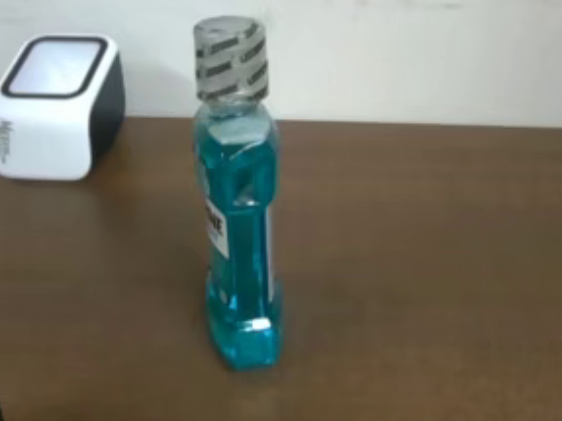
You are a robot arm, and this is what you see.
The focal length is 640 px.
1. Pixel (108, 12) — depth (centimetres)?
60.2 cm
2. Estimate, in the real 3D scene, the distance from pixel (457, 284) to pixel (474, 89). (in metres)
0.265 m
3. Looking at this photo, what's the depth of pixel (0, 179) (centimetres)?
54.1 cm
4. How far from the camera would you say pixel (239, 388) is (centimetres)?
33.2 cm
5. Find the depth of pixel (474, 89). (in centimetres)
59.6 cm
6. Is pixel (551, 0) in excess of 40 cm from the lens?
Yes
